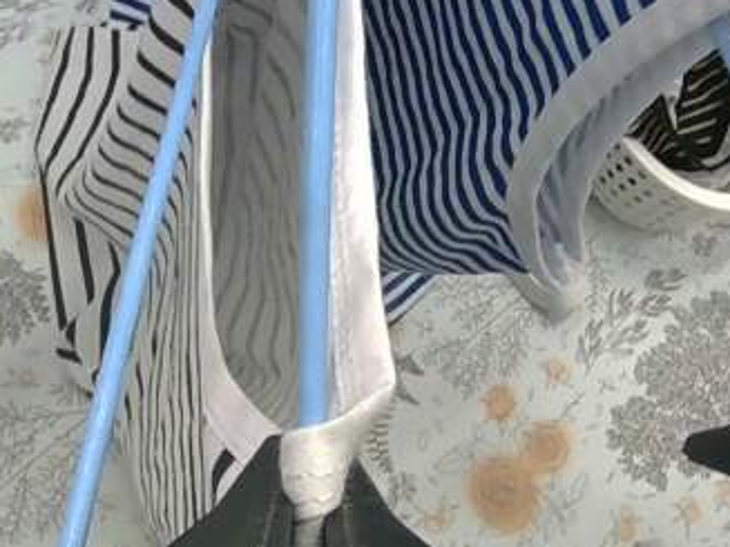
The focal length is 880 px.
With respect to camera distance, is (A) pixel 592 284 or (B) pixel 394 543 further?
(A) pixel 592 284

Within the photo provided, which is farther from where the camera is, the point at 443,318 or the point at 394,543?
the point at 443,318

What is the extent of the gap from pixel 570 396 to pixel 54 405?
0.308 m

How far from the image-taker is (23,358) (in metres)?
0.477

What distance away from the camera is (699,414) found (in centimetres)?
56.3

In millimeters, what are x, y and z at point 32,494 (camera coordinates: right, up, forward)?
(-178, -118, 450)

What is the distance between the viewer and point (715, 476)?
0.548 metres

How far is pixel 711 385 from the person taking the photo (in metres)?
0.573

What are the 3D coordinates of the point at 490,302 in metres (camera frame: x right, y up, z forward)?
(0.078, -0.019, 0.559)

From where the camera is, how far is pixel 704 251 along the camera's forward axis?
2.007 feet

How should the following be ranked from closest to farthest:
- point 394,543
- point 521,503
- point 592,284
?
point 394,543
point 521,503
point 592,284

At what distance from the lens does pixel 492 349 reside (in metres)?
0.546

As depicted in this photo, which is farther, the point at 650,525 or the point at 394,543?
the point at 650,525

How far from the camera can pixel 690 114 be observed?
0.546 meters

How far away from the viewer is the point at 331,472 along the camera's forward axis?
0.396ft

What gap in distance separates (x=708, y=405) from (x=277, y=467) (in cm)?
50.4

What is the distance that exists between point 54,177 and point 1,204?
0.036 m

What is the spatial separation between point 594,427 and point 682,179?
155 mm

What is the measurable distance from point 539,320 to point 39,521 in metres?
0.322

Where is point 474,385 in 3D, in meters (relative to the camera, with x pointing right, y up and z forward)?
(0.066, -0.068, 0.534)

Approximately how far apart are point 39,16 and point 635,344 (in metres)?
0.436

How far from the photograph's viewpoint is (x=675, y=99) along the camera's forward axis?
1.720 feet

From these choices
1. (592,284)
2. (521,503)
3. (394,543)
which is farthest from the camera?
(592,284)
